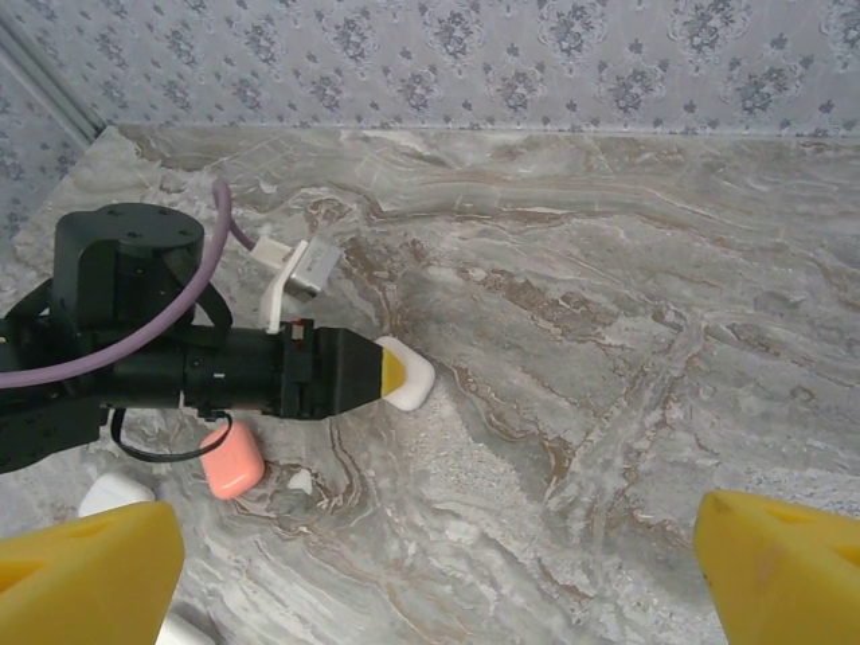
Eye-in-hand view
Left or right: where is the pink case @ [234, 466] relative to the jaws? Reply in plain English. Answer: Should be left.
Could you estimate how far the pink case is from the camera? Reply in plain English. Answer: 40.9 cm from the camera.
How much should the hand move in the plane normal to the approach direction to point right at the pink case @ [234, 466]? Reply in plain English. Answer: Shift 15.7 cm left and 20.8 cm down.
